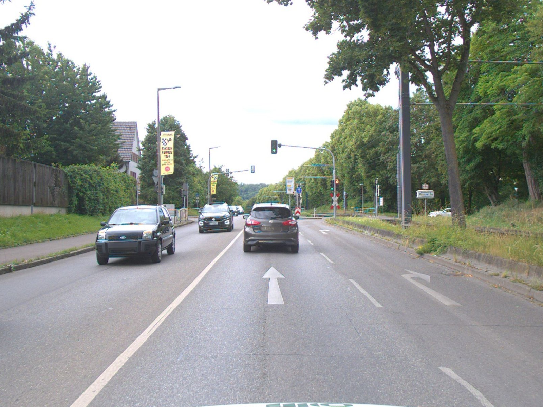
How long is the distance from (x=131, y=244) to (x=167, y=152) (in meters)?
33.7

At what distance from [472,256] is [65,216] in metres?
22.4

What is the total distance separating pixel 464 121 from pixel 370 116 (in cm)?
3125

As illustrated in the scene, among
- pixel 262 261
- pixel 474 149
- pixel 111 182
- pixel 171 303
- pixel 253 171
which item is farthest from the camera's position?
pixel 253 171

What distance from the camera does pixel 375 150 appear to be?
2721 inches

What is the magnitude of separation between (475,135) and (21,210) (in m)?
31.1

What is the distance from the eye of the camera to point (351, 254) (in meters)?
16.6

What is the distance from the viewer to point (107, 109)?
39.3m

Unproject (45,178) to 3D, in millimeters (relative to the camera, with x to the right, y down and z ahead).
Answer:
(-11606, -1224, 28339)

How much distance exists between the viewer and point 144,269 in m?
13.5

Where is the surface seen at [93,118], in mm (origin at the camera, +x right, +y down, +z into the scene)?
(-12423, -5686, 38516)

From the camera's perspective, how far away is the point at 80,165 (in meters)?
33.2

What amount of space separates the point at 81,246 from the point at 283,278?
38.6ft

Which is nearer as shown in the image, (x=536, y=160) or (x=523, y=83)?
(x=523, y=83)

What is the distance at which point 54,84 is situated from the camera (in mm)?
37413

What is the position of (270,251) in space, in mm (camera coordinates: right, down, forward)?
(-36, 1461, 17455)

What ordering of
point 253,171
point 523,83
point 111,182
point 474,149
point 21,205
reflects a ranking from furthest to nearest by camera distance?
point 253,171, point 474,149, point 111,182, point 523,83, point 21,205

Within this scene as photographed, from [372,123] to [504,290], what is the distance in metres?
63.9

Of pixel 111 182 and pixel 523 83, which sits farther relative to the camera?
pixel 111 182

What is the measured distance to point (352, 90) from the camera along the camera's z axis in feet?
61.9

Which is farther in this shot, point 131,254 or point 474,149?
point 474,149

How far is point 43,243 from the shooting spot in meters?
21.2

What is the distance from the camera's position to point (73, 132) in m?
37.6
